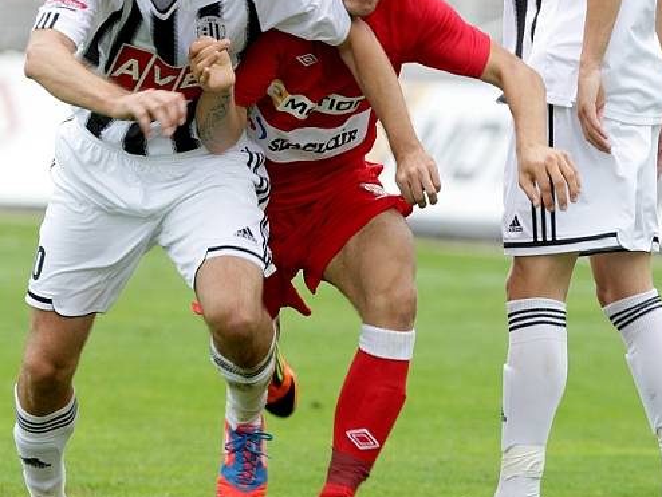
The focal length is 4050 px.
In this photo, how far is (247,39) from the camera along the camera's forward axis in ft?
38.7

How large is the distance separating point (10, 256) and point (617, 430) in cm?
1314

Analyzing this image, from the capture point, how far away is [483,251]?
102 ft

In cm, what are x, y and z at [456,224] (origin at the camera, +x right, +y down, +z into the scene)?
(99, -19, 3200)

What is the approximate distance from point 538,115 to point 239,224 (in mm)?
1081

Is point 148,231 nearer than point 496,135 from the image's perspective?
Yes

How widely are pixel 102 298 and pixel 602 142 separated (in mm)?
1605

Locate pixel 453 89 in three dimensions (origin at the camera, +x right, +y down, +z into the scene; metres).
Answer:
(1.00, -1.31, 33.14)

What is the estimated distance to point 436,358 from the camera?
68.2 ft

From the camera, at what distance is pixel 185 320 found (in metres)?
23.4

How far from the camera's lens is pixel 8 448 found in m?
15.4

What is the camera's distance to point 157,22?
37.5 feet

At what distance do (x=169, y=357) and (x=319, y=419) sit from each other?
3.43 m

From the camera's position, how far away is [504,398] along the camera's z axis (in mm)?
11475

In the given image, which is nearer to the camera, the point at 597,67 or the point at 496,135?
the point at 597,67

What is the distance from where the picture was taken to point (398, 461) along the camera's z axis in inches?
603

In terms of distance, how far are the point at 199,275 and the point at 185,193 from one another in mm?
412

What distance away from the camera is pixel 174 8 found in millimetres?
11399

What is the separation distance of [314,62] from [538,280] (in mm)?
1172

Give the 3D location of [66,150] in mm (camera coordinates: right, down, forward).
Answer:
(-797, -295, 12193)

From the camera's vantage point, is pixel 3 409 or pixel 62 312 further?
pixel 3 409

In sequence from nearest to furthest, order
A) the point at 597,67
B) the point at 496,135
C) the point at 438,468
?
the point at 597,67 < the point at 438,468 < the point at 496,135

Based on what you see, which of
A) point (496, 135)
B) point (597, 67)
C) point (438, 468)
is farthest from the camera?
point (496, 135)
